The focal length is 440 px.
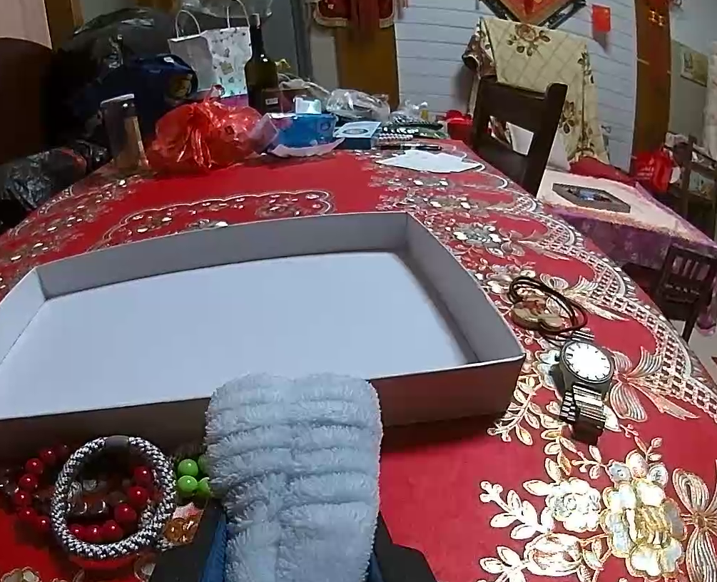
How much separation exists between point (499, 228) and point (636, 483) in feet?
1.052

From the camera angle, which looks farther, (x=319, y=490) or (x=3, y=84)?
(x=3, y=84)

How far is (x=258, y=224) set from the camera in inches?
14.13

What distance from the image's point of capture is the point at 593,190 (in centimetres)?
199.0

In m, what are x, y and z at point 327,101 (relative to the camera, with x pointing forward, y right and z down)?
(1.029, -0.057, -0.477)

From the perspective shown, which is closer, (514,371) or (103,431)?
(103,431)

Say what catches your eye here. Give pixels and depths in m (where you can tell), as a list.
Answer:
- grey braided ring [112, 504]
- dark cord necklace [543, 308]
- fluffy pale-blue scrunchie [294, 508]: 0.093 m
- wristwatch [584, 376]: 0.223 m
- wine bottle [262, 73]: 0.951 m
- shallow white box [16, 344]: 0.272 m

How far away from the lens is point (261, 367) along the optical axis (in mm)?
239

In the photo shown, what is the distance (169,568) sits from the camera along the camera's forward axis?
68mm

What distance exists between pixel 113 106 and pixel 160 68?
13.9cm

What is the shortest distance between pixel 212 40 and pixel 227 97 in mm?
194

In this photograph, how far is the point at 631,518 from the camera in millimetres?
153

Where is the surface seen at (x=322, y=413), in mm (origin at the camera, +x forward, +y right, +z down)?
(111, -9, 32)

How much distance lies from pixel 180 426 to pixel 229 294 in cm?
15.4

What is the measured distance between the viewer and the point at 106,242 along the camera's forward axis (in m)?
0.457

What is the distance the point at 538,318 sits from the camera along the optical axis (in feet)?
0.934

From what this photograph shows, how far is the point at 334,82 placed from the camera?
2.585 m

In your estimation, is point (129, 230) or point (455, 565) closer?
point (455, 565)
